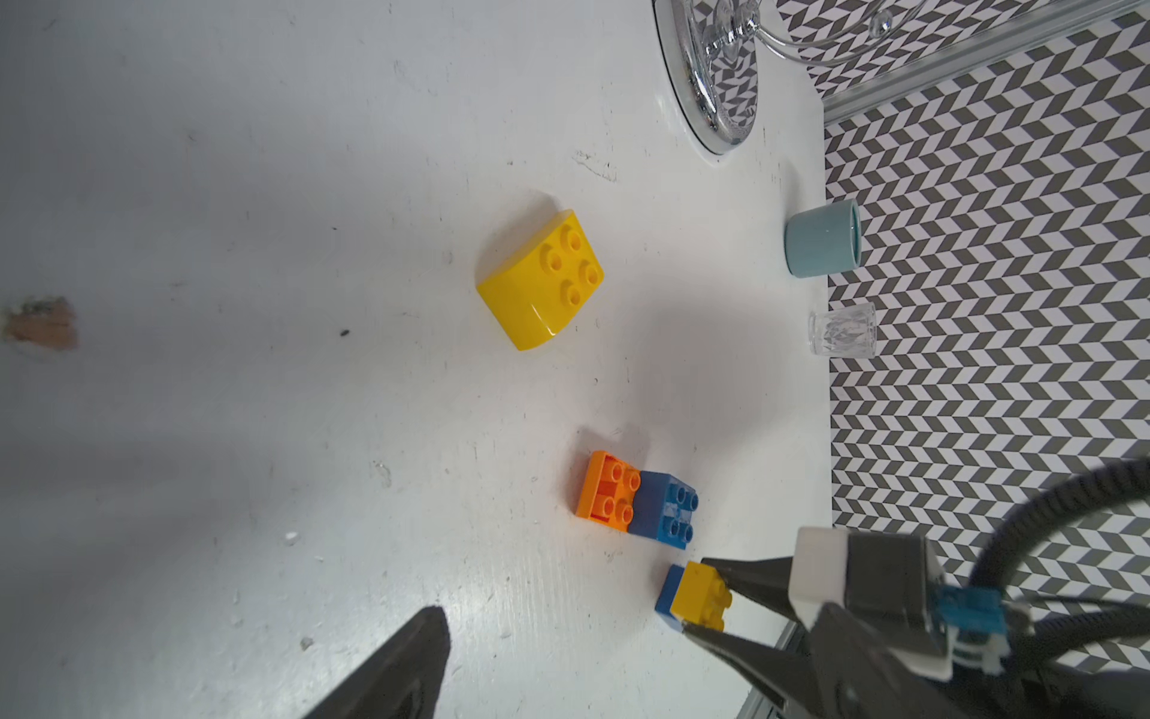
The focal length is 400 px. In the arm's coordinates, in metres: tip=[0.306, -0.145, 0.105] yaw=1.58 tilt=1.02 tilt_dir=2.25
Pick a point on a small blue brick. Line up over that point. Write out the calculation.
Small blue brick: pixel (665, 505)
Going straight down, the gripper lands at: (419, 543)
Offset right in the image ~ 0.111 m
Offset up in the image ~ 0.001 m
Image right, in the arm's axes = (cos(yaw), sin(yaw)) = (cos(1.58), sin(1.58)) = (-0.009, 1.000)
Image up, in the arm's axes = (-sin(yaw), cos(yaw)) = (-1.000, -0.009)
Move = offset right * image right + offset up * image up = 0.111 * (-0.009, 1.000) + 0.001 * (-1.000, -0.009) = (-0.002, 0.111) m
Target = tip + move = (0.306, -0.145) + (-0.002, 0.111) = (0.304, -0.034) m
Length of the move = sqrt((-0.002)**2 + 0.111**2) = 0.111 m
Lined up before the move (within 0.02 m)? 0.111 >= 0.02, so no
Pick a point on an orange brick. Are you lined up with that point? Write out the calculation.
Orange brick: pixel (613, 477)
Going straight down, the gripper lands at: (419, 543)
Offset right in the image ~ 0.088 m
Offset up in the image ~ 0.015 m
Image right, in the arm's axes = (cos(yaw), sin(yaw)) = (cos(1.58), sin(1.58)) = (-0.009, 1.000)
Image up, in the arm's axes = (-sin(yaw), cos(yaw)) = (-1.000, -0.009)
Move = offset right * image right + offset up * image up = 0.088 * (-0.009, 1.000) + 0.015 * (-1.000, -0.009) = (-0.016, 0.088) m
Target = tip + move = (0.306, -0.145) + (-0.016, 0.088) = (0.290, -0.057) m
Length of the move = sqrt((-0.016)**2 + 0.088**2) = 0.089 m
Lined up (within 0.02 m)? 0.089 >= 0.02, so no
